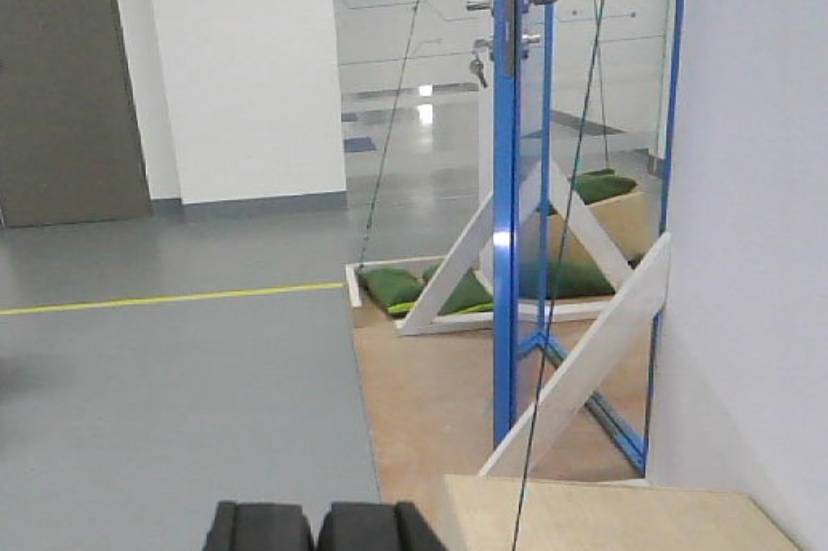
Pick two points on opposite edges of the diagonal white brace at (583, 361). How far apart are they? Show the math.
Actual size ≈ 8.9 cm
Edges: (570, 351), (604, 377)
Size in pixels = √((604 − 570)² + (377 − 351)²) = 43 px
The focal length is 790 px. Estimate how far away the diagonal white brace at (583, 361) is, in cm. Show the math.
Depth = focal length × actual size ÷ size in pixels = 790 × 8.9 ÷ 43 = 163.5 cm
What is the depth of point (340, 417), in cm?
224.0
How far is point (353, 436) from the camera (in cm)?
212.5
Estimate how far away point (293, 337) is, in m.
2.857
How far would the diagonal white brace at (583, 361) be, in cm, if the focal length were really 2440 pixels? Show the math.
Depth = focal length × actual size ÷ size in pixels = 2440 × 8.9 ÷ 43 = 505.0 cm
